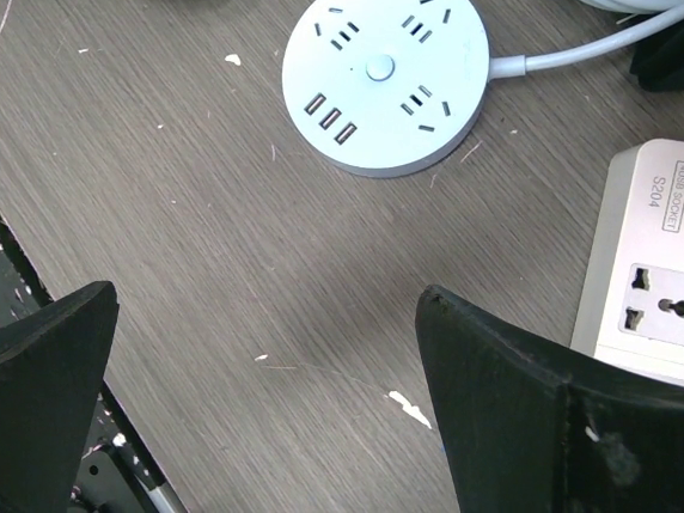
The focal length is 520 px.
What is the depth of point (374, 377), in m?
0.30
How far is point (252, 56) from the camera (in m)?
0.32
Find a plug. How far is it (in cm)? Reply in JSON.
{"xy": [678, 183], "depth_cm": 24.1}
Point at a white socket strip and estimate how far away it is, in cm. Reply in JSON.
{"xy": [385, 65], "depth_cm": 26.9}
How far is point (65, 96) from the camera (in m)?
0.35
